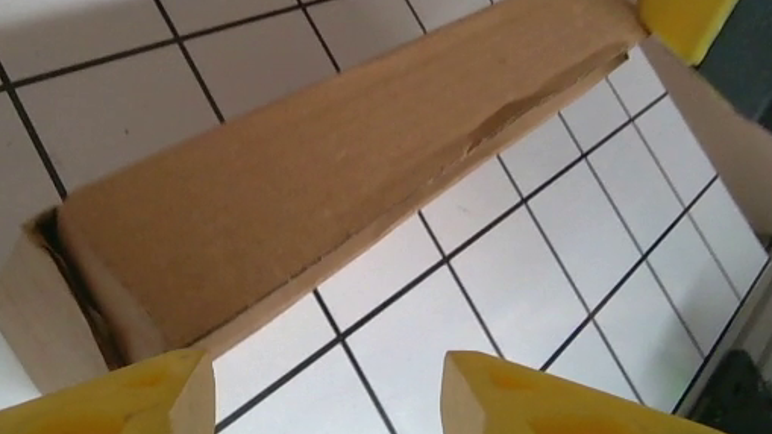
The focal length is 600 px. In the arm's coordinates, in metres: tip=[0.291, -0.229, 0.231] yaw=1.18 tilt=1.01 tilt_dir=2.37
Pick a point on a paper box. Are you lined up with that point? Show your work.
Paper box: pixel (337, 172)
Where the gripper would land if lowered straight down: (75, 421)
Error right in the picture ≈ 0.031 m
Error up in the picture ≈ 0.060 m
Picture right, in the arm's axes = (cos(yaw), sin(yaw)) = (cos(1.18), sin(1.18)) = (0.381, 0.925)
Picture up, in the arm's axes = (-sin(yaw), cos(yaw)) = (-0.925, 0.381)
Move = error right × picture right + error up × picture up = 0.031 × (0.381, 0.925) + 0.060 × (-0.925, 0.381) = (-0.044, 0.052) m
New position = tip + move = (0.291, -0.229) + (-0.044, 0.052) = (0.247, -0.177) m
Distance to move = √((-0.044)² + 0.052²) = 0.068 m
Lined up (within 0.02 m)? 0.068 ≥ 0.02, so no
